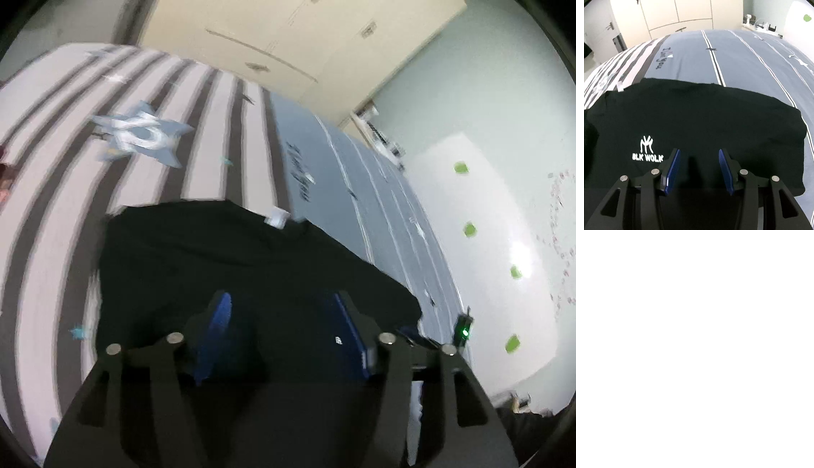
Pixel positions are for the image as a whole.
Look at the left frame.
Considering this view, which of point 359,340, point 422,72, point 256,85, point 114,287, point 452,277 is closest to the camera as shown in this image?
point 359,340

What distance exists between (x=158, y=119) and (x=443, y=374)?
478 millimetres

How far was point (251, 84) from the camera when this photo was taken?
0.619 metres

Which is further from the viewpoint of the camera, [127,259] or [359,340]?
[127,259]

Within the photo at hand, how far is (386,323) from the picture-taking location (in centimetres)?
37.0

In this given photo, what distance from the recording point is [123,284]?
186 mm

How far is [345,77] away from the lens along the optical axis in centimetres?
116.5

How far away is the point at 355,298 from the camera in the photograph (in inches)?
14.07

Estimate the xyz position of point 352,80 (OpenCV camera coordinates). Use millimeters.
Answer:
(485, -1062, 1188)

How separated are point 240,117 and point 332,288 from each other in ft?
1.382

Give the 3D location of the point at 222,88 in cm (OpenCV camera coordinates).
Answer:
(-16.5, -40.9, 50.0)

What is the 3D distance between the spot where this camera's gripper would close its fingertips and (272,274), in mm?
163

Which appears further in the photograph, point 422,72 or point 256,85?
point 422,72

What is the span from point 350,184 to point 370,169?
25.8 centimetres

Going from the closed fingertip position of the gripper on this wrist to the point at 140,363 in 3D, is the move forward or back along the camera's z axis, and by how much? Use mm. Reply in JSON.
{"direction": "back", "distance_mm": 72}

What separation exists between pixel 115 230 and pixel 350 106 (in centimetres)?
164.8

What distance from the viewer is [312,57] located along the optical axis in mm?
1037

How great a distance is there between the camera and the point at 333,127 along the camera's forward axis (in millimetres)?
804

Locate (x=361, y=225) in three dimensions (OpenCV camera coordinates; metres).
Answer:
(0.193, -0.026, 0.514)

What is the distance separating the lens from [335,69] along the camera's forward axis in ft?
3.645

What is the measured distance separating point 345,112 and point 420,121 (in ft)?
1.947

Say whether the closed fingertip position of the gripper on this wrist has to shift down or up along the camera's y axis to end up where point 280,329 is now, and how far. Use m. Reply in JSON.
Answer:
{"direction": "down", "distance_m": 0.080}

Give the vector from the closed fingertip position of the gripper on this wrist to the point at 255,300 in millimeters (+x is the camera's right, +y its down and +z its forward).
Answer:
(-32, 44, 130)

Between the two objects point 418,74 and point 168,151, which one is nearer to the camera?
point 168,151

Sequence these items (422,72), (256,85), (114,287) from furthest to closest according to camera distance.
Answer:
(422,72) > (256,85) > (114,287)

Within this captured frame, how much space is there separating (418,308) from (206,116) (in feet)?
2.251

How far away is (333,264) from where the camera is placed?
370mm
